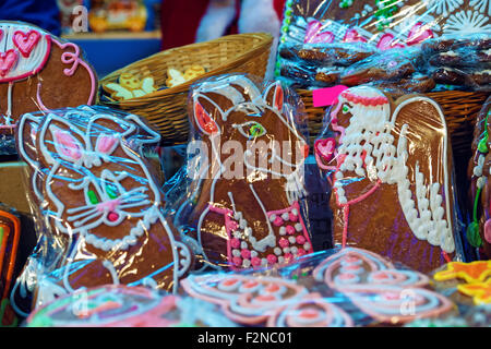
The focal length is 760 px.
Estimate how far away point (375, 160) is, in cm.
69.6
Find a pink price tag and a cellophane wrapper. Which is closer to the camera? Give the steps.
Pink price tag: at (326, 95), depth ~ 78.4 cm
Cellophane wrapper: at (94, 206), depth ~ 64.8 cm
Depths: 64.8 < 78.4
Closer: cellophane wrapper
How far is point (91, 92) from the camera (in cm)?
78.4
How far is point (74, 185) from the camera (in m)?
0.65
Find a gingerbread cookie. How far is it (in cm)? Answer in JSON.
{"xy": [126, 311], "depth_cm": 55.1}
